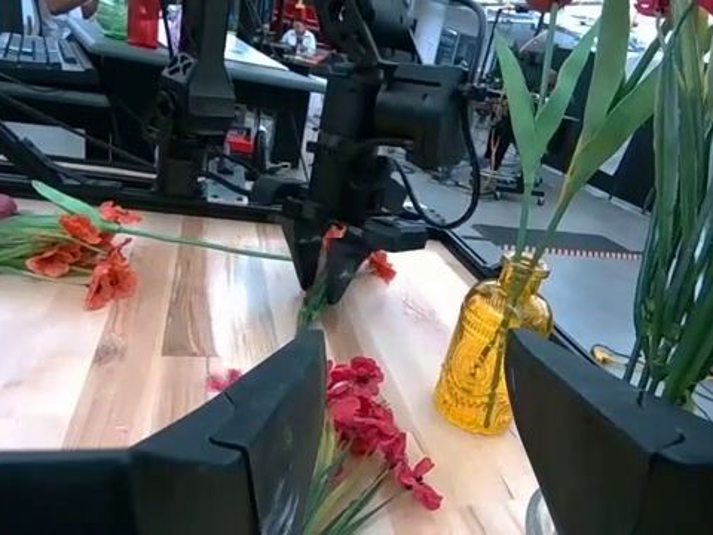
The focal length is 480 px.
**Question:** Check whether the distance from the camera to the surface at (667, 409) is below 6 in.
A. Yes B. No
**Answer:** A

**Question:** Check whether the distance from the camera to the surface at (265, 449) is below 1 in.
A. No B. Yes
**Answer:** A

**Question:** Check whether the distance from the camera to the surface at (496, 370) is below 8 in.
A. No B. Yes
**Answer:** A

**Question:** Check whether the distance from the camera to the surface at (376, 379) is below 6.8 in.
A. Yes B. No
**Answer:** B

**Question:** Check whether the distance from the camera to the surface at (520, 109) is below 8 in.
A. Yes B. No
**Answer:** B

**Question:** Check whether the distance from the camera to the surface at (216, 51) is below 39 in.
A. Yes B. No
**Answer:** A

